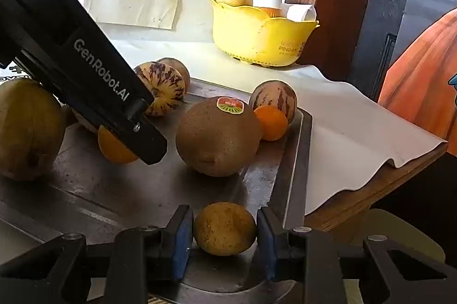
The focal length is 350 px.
Prompt: To back away from the metal tray located at (92,197), should the gripper move toward the right or left side of the image?
Response: right

Prompt: Would the metal tray located at (92,197) get closer to the centre if the camera's view shifted left?
Response: yes

